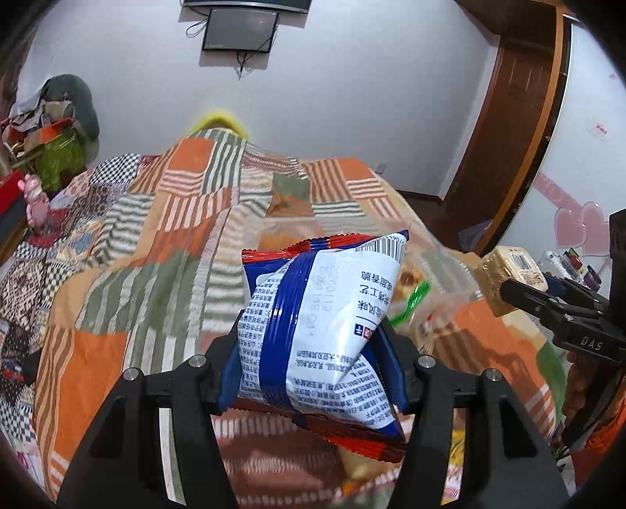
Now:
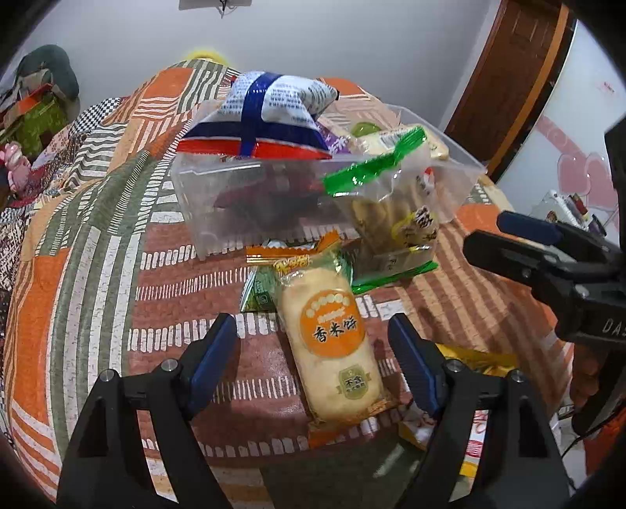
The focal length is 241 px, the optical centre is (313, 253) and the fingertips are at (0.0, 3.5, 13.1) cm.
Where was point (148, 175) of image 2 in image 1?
[191, 276]
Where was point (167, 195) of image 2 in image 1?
[214, 303]
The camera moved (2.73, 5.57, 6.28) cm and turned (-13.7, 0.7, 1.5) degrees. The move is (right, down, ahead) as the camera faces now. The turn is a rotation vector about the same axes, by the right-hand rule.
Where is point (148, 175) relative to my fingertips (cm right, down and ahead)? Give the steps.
Match in image 1: (191, 276)
Lens distortion: too large to triangulate
Estimated depth ≈ 21.5 cm
Right of the camera ≈ -18.8 cm
Down from the camera ≈ -8.9 cm
Offset = (right, down, depth) - fingertips = (-18.8, -8.9, 21.5) - (0.0, 3.5, 13.1) = (-18.8, -12.4, 8.4) cm
Would closing now pinch that exact spot? no
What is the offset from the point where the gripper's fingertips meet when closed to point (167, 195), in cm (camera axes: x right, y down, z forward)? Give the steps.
Match in image 1: (214, 303)
Lens distortion: too large to triangulate
Estimated depth ≈ 20.7 cm
Right of the camera ≈ -14.8 cm
Down from the camera ≈ -5.9 cm
Offset = (right, down, depth) - fingertips = (-14.8, -5.9, 20.7) - (0.0, 3.5, 13.1) = (-14.8, -9.4, 7.6) cm
Would closing now pinch that exact spot? no
